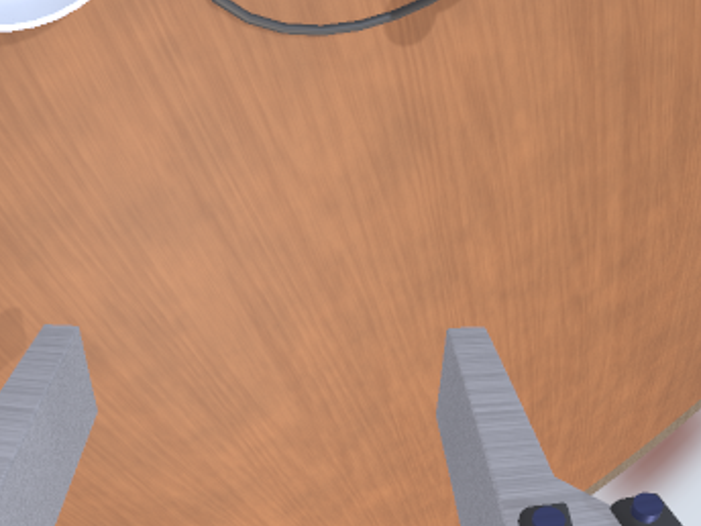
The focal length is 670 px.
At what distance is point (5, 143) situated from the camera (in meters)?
0.306

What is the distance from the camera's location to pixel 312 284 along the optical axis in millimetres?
468

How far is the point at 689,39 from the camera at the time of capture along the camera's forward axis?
1.662ft

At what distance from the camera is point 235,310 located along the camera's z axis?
45.0 cm

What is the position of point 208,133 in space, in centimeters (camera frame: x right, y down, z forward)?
(-7.8, -7.1, 35.9)

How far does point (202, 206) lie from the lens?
1.270 feet

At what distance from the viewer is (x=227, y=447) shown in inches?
21.37

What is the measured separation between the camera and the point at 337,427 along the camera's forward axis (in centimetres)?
59.5

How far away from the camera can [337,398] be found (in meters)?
0.567

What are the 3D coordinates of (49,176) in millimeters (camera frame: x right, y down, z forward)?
(-160, -44, 330)

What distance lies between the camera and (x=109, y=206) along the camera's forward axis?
35.8 cm

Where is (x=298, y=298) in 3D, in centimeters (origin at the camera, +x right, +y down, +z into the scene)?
(-3.6, 2.5, 47.1)
